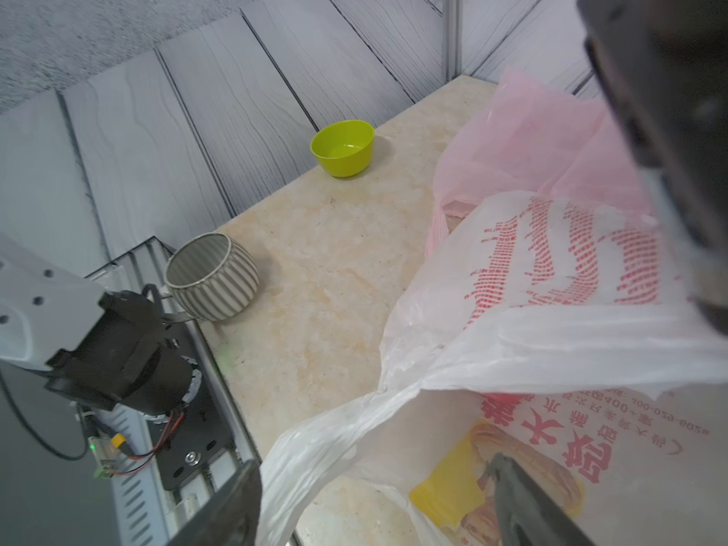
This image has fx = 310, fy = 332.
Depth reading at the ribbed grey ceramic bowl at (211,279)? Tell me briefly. Roughly 36.2 cm from the viewpoint.
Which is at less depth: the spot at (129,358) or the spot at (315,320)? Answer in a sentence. The spot at (129,358) is closest.
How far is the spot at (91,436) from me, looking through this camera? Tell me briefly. Roughly 32.6 cm from the viewpoint.
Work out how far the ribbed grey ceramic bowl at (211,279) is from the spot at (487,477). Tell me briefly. ~33.0 cm
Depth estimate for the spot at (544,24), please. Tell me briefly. About 52.8 cm.
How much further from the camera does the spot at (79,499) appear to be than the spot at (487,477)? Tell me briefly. 9.8 cm more distance.
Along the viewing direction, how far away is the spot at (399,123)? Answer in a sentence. That's 62.5 cm.
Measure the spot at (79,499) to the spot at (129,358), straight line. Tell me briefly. Straight line: 15.9 cm.
